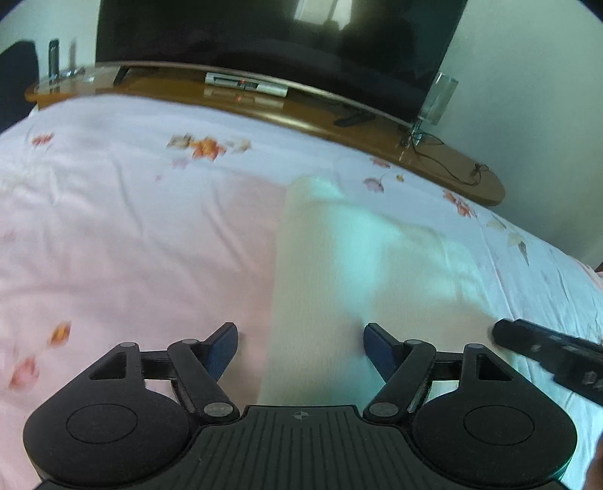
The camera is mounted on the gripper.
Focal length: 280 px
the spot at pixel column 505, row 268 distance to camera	33.7 centimetres
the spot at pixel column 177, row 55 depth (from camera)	64.9 centimetres
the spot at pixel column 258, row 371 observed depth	16.4 centimetres
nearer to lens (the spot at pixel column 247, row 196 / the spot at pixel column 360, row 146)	The spot at pixel column 247, row 196
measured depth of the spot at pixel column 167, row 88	68.8 centimetres
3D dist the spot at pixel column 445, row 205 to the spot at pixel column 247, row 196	31.3 centimetres
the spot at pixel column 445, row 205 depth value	40.0 centimetres
